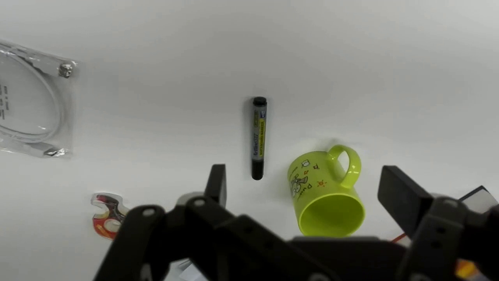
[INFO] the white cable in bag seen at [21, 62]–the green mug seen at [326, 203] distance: 42.6 cm
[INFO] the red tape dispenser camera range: 46.7 cm
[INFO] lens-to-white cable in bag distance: 33.7 cm
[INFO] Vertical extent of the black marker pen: 1.8 cm
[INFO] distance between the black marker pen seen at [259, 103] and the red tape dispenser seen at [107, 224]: 32.3 cm
